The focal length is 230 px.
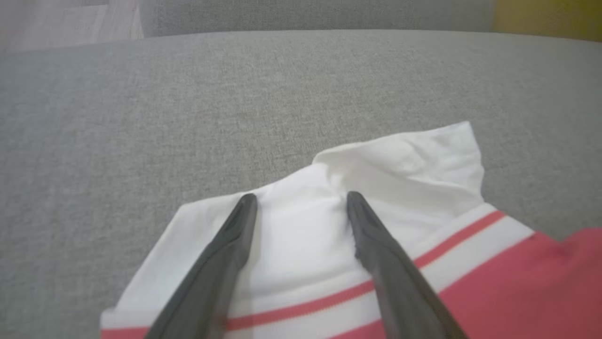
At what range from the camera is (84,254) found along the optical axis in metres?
0.085

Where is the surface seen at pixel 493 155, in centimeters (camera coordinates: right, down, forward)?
(10.6, -1.4, 12.4)

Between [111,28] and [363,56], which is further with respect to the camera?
[111,28]

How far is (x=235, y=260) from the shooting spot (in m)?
0.076

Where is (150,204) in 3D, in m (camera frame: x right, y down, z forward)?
(-0.064, 0.010, 0.096)

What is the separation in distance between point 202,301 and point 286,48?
157 millimetres

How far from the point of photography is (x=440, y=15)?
333 mm

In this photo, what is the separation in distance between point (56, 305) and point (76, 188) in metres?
0.047

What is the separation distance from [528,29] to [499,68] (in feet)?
1.194

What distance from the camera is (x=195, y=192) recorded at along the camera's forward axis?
100 mm

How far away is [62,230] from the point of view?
88mm

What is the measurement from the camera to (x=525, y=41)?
7.91 inches

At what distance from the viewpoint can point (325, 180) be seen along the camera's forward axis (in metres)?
0.104

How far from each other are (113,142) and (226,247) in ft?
0.278

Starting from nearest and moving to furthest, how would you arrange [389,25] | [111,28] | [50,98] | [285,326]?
[285,326] < [50,98] < [389,25] < [111,28]

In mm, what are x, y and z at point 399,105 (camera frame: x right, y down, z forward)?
(58, -44, 135)

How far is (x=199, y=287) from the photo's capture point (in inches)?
2.41

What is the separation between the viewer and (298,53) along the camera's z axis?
0.153 meters

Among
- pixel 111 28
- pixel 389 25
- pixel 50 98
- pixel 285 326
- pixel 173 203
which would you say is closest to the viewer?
pixel 285 326

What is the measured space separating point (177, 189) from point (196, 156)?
0.018 metres

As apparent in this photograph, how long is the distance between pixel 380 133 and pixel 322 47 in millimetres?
82

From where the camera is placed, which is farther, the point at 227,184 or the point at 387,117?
the point at 387,117

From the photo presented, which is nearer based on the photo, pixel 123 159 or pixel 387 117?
pixel 123 159
